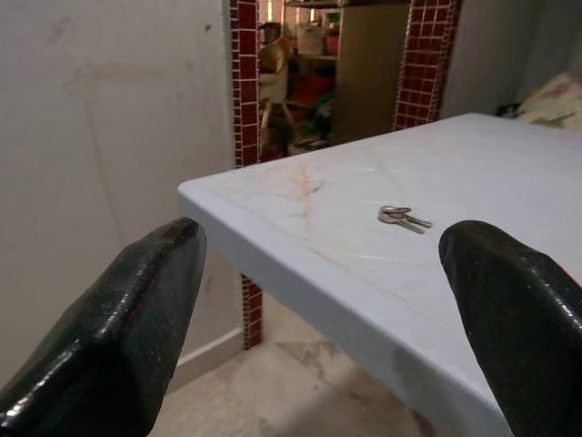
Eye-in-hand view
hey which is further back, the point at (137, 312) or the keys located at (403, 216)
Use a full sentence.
Of the point at (137, 312) and the keys located at (403, 216), the one farther from the camera is the keys located at (403, 216).
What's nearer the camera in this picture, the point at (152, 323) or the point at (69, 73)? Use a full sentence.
Depth-wise, of the point at (152, 323) and the point at (69, 73), the nearer is the point at (152, 323).
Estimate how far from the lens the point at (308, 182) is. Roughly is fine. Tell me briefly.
The point at (308, 182) sits 45 cm from the camera.
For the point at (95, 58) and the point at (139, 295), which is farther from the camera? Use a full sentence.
Measured from the camera, the farther of the point at (95, 58) and the point at (139, 295) is the point at (95, 58).
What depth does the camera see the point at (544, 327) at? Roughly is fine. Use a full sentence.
The point at (544, 327) appears at a camera distance of 6 cm.
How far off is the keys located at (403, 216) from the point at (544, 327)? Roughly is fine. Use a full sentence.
Taking depth into account, the point at (544, 327) and the keys located at (403, 216) are 31 cm apart.
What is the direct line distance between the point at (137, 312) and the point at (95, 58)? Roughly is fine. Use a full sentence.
Measured point to point, the point at (137, 312) and the point at (95, 58) are 72 cm apart.
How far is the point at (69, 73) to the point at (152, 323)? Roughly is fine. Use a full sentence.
Between the point at (69, 73) and the point at (152, 323), the distance is 71 cm.
